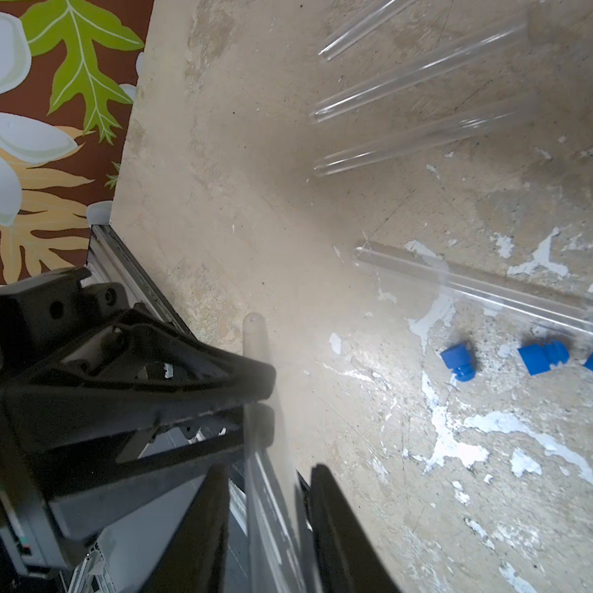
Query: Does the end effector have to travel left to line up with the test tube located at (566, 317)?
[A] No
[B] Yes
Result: [A] No
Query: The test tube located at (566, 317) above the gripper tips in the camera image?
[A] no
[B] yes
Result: [B] yes
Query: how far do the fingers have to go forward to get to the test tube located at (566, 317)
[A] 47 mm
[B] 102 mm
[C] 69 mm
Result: [B] 102 mm
